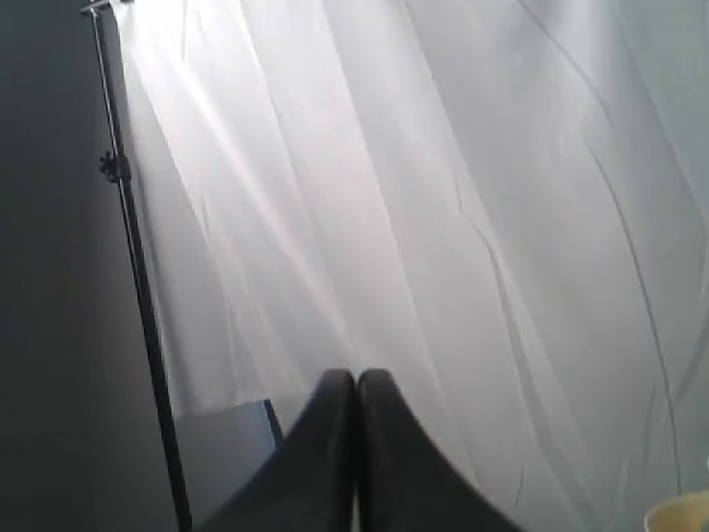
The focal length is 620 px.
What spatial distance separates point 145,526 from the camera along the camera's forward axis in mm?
1051

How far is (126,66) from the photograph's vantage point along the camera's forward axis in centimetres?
99.0

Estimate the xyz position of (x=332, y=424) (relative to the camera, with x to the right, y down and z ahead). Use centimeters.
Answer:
(-0.3, 2.4, 9.4)

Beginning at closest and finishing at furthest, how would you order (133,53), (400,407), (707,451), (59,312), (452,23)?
(400,407)
(707,451)
(452,23)
(133,53)
(59,312)

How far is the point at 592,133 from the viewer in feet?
2.703

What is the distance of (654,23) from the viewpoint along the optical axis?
809 mm

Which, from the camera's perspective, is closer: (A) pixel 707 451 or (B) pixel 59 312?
(A) pixel 707 451

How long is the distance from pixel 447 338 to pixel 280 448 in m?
0.792

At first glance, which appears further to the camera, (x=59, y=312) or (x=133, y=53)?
(x=59, y=312)

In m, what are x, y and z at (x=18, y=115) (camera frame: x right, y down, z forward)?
(-0.571, -0.257, 1.056)

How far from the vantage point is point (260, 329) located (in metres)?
0.968

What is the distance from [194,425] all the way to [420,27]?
0.709 m

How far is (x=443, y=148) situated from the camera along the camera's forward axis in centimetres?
86.5

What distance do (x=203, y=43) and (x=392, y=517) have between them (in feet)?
3.215

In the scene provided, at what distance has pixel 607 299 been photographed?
0.812 metres

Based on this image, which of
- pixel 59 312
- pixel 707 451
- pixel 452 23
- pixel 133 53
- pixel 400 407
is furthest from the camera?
pixel 59 312

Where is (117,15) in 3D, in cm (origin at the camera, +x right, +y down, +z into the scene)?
(-37.9, -40.2, 99.1)

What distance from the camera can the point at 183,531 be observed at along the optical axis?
2.934ft

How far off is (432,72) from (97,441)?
2.662 feet

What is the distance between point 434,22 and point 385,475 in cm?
87.5

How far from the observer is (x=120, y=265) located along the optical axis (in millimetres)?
1033

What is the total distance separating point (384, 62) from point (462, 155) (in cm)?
17.6

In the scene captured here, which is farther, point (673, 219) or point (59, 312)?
point (59, 312)
